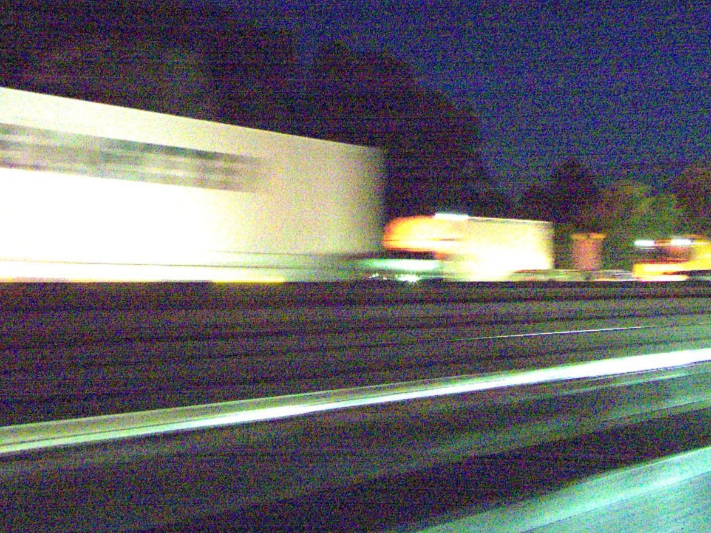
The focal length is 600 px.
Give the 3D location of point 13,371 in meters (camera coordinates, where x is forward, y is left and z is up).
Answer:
(3.18, 1.93, -0.57)

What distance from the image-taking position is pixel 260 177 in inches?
482

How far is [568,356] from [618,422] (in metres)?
0.73

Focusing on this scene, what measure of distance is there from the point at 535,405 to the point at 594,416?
0.52 m

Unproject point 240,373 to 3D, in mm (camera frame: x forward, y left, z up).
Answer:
(4105, 810, -711)

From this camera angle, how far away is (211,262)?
11545 millimetres

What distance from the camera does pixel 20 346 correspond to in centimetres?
321

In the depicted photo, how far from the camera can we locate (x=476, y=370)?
218 inches

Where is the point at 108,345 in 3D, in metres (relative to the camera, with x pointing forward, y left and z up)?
(3.50, 1.50, -0.46)

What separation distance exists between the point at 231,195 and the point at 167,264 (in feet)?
6.23

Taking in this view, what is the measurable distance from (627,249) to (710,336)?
5295 cm

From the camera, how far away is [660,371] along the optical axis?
8074 mm

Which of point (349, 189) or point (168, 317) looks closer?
point (168, 317)

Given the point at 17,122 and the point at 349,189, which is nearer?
the point at 17,122

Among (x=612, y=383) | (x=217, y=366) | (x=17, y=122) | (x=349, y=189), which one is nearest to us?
(x=217, y=366)

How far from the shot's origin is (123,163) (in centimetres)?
1053

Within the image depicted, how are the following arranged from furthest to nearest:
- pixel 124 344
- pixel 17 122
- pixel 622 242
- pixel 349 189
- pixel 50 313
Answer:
pixel 622 242 → pixel 349 189 → pixel 17 122 → pixel 124 344 → pixel 50 313

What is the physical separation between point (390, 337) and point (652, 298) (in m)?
3.87

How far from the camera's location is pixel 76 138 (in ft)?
32.8

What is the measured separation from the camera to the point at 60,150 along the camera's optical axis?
9802mm

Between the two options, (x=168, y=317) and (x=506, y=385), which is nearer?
(x=168, y=317)

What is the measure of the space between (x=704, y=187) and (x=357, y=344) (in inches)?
2719

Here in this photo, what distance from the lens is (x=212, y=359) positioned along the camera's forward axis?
392 cm
